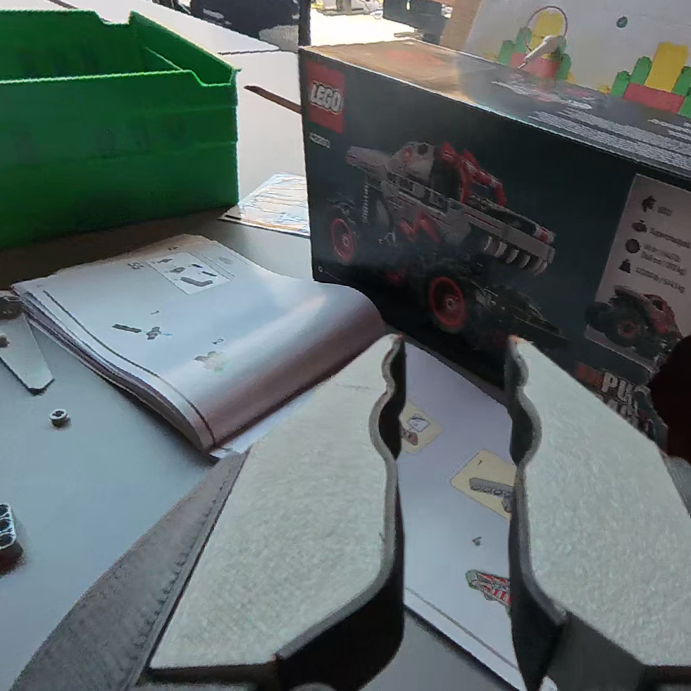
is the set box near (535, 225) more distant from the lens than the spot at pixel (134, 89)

no

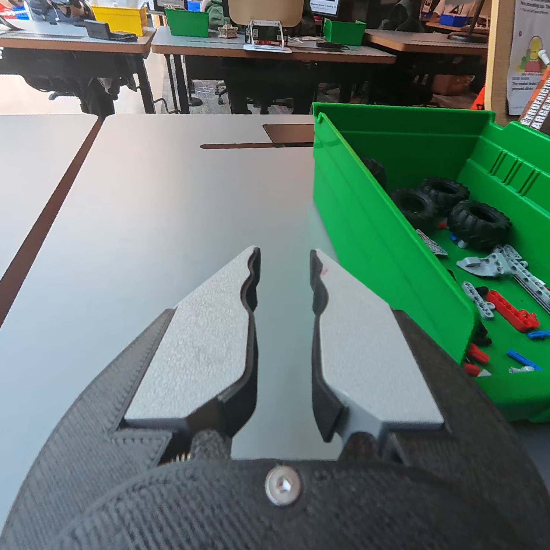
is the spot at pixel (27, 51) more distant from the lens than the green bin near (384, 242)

yes

